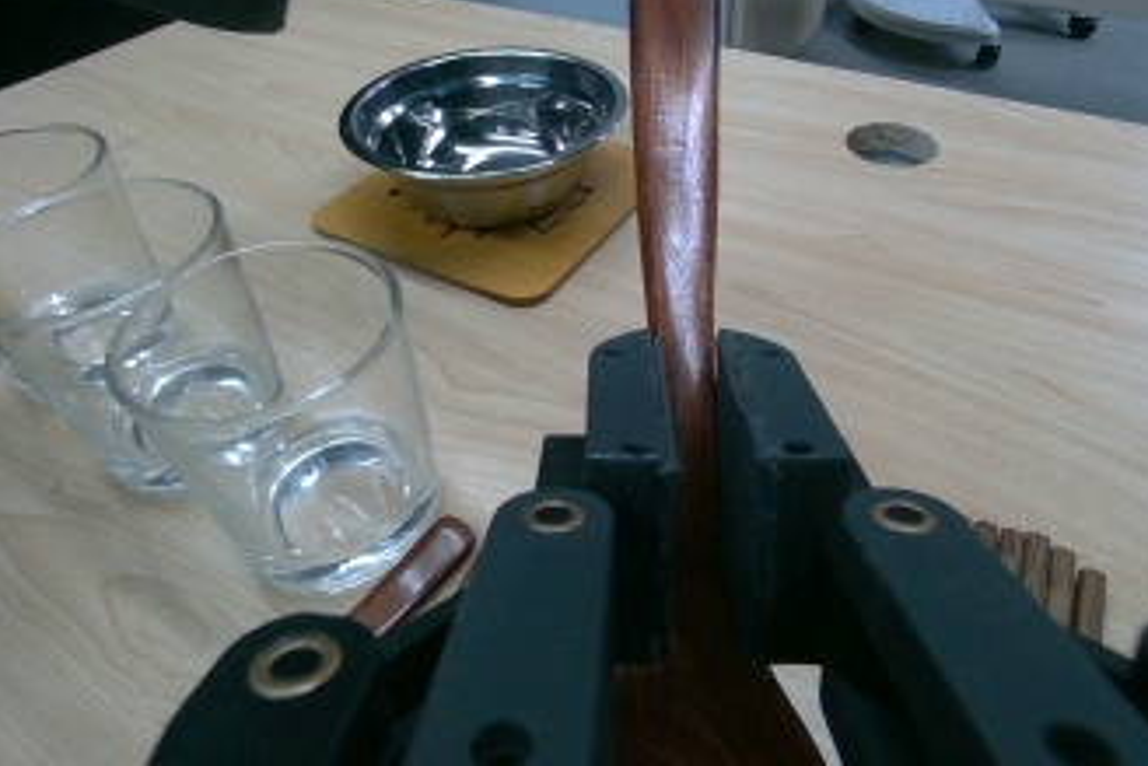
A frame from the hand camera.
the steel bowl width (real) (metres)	0.117
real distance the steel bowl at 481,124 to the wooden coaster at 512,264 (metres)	0.094
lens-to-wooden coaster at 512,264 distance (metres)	0.343
